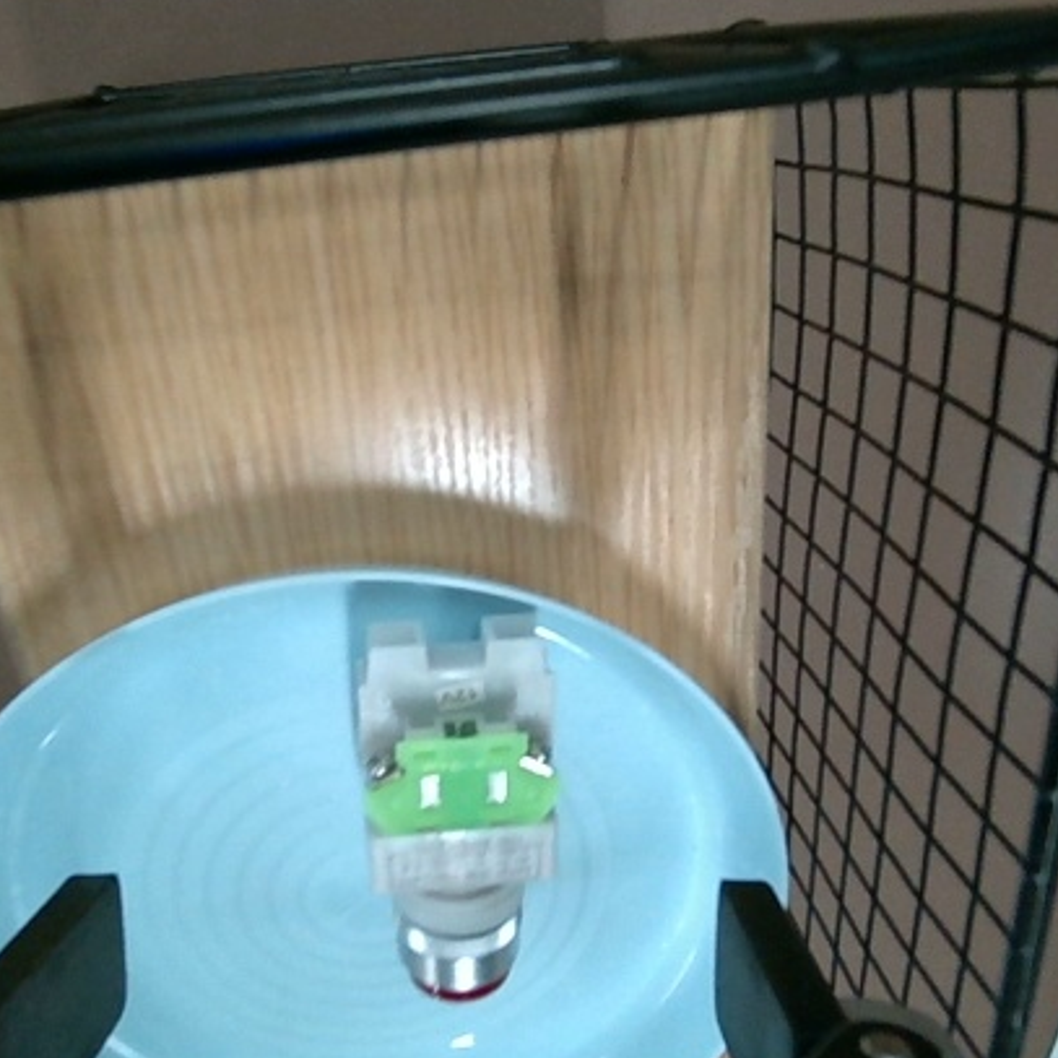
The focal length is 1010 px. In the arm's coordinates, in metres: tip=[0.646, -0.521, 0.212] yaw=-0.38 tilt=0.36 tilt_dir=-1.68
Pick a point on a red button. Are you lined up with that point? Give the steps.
Red button: at (456, 820)
Spot straight below the gripper: (413, 822)
Offset right in the image ~ 0.009 m
Offset up in the image ~ 0.000 m
Image right, in the arm's axes = (cos(yaw), sin(yaw)) = (cos(-0.38), sin(-0.38)) = (0.929, -0.371)
Image up, in the arm's axes = (-sin(yaw), cos(yaw)) = (0.371, 0.929)
Move = offset right * image right + offset up * image up = 0.009 * (0.929, -0.371) + 0.000 * (0.371, 0.929) = (0.008, -0.003) m
Goal = tip + move = (0.646, -0.521) + (0.008, -0.003) = (0.654, -0.524) m
Distance to move = sqrt(0.008**2 + (-0.003)**2) = 0.009 m
Lined up (within 0.02 m)? 0.009 < 0.02, so yes
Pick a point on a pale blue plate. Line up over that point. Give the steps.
Pale blue plate: at (139, 830)
Spot straight below the gripper: (413, 822)
Offset right in the image ~ -0.060 m
Offset up in the image ~ -0.022 m
Image right, in the arm's axes = (cos(yaw), sin(yaw)) = (cos(-0.38), sin(-0.38)) = (0.929, -0.371)
Image up, in the arm's axes = (-sin(yaw), cos(yaw)) = (0.371, 0.929)
Move = offset right * image right + offset up * image up = -0.060 * (0.929, -0.371) + (-0.022) * (0.371, 0.929) = (-0.064, 0.002) m
Goal = tip + move = (0.646, -0.521) + (-0.064, 0.002) = (0.582, -0.519) m
Distance to move = sqrt((-0.064)**2 + 0.002**2) = 0.064 m
Lined up before the move (within 0.02 m)? 0.064 >= 0.02, so no
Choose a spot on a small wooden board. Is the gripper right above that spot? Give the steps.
Small wooden board: at (292, 336)
Spot straight below the gripper: (413, 822)
Offset right in the image ~ -0.016 m
Offset up in the image ~ 0.085 m
Image right, in the arm's axes = (cos(yaw), sin(yaw)) = (cos(-0.38), sin(-0.38)) = (0.929, -0.371)
Image up, in the arm's axes = (-sin(yaw), cos(yaw)) = (0.371, 0.929)
Move = offset right * image right + offset up * image up = -0.016 * (0.929, -0.371) + 0.085 * (0.371, 0.929) = (0.017, 0.085) m
Goal = tip + move = (0.646, -0.521) + (0.017, 0.085) = (0.663, -0.436) m
Distance to move = sqrt(0.017**2 + 0.085**2) = 0.087 m
Lined up (within 0.02 m)? 0.087 >= 0.02, so no
